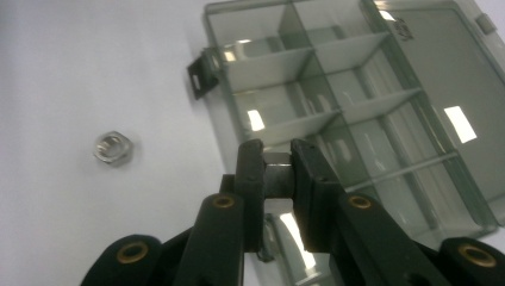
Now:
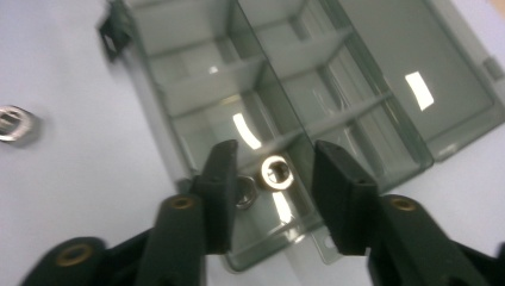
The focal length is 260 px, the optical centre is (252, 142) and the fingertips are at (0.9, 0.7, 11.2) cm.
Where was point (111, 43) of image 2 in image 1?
[197, 82]
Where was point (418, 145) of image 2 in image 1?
[479, 206]
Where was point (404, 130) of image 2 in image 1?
[466, 191]
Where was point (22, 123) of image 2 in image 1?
[119, 146]
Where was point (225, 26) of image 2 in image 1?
[297, 73]
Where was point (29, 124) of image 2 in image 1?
[124, 148]
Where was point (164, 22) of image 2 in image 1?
[249, 68]
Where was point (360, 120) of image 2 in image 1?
[417, 173]
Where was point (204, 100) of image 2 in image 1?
[276, 140]
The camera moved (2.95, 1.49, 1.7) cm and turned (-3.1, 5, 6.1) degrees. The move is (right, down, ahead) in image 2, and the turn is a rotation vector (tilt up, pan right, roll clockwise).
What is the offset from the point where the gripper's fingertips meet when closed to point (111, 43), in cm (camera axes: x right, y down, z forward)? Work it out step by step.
Match in image 1: (197, 82)
Lens distortion: small
Corrected for the turn = (197, 82) rotated by (3.1, -5, -6.1) degrees = (165, 73)
Shift in x = 165 - 111 = 54 px
Pixels from centre = 165 - 252 = -87 px
Depth = (focal length * move right - pixels from centre * move ahead) / shift = (260 * 2.95 - (-87) * 1.7) / 54 = (767 - (-147.9)) / 54 = 914.9 / 54 = 16.9 cm
Right of the camera = (x - centre x) * depth / focal length = (111 - 252) * 16.9 / 260 = -9.2 cm
Down from the camera = (y - centre y) * depth / focal length = (43 - 142) * 16.9 / 260 = -6.4 cm
Offset = (right, down, depth) - fingertips = (-9.2, -6.4, 16.9) - (0.9, 0.7, 11.2) = (-10.1, -7.1, 5.7) cm
Between the fingers? no
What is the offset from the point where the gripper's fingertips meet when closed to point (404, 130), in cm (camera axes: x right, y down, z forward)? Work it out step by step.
Match in image 1: (466, 191)
Lens distortion: small
Corrected for the turn = (466, 191) rotated by (3.1, -5, -6.1) degrees = (432, 154)
Shift in x = 432 - 404 = 28 px
Pixels from centre = 432 - 252 = 180 px
Depth = (focal length * move right - pixels from centre * move ahead) / shift = (260 * 2.95 - 180 * 1.7) / 28 = (767 - 306) / 28 = 461 / 28 = 16.5 cm
Right of the camera: about 9.8 cm
Down from the camera: about -0.8 cm
Offset = (right, down, depth) - fingertips = (9.8, -0.8, 16.5) - (0.9, 0.7, 11.2) = (8.9, -1.5, 5.3) cm
Between the fingers? no
